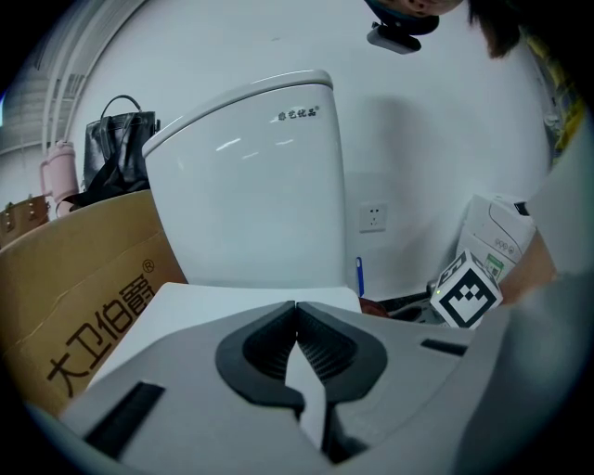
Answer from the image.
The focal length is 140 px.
Say whether the lid at pixel (186, 311) is located less than 0.1 meters from the camera that shot this. no
Now determine: pixel (338, 337) or pixel (420, 248), which is farther from the camera? Pixel (420, 248) lies farther out.
How far is pixel (198, 287) from me, looking through this camera? It's roughly 0.204 meters from the lens.
Estimate the distance that separates the lid at pixel (186, 311) and pixel (420, 248). Looks like 0.660 meters.
